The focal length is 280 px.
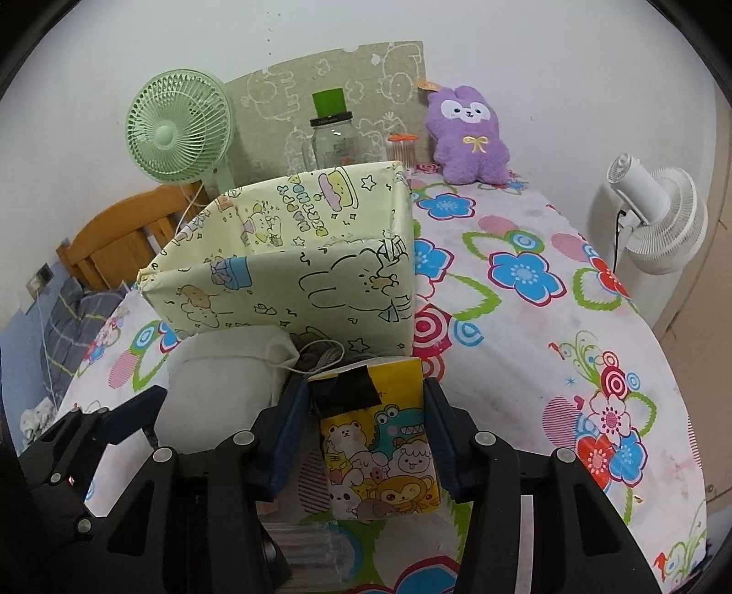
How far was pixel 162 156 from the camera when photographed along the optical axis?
1.041 feet

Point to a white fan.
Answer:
(659, 214)

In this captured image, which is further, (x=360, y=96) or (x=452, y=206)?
(x=360, y=96)

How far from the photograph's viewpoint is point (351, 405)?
114mm

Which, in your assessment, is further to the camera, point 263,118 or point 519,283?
point 263,118

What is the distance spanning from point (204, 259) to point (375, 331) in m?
0.180

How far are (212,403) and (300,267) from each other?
0.279ft

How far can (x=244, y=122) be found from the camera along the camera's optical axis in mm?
479

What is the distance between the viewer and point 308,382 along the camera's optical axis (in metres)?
0.116

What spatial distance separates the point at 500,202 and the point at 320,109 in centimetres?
31.9

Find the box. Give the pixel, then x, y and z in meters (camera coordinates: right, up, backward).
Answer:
[284,283], at (-0.043, 0.016, -0.147)

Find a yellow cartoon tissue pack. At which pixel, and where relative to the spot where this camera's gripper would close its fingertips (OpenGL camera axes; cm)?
[379,452], offset (0.5, -2.2, 2.1)

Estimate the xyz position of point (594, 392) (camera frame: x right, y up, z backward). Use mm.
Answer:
(163, -56, -143)

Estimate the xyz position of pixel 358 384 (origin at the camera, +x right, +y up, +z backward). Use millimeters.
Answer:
(-2, -30, -114)

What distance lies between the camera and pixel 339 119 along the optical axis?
0.370 metres

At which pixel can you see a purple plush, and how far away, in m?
[471,133], 0.374 m

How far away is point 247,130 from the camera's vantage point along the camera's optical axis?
1.619 feet

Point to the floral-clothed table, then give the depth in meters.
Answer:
(525,320), 0.202 meters

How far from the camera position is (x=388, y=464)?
0.107m

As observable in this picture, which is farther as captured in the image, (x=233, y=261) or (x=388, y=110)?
(x=388, y=110)

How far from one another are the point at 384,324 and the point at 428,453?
0.266ft

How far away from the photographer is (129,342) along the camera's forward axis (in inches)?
10.63
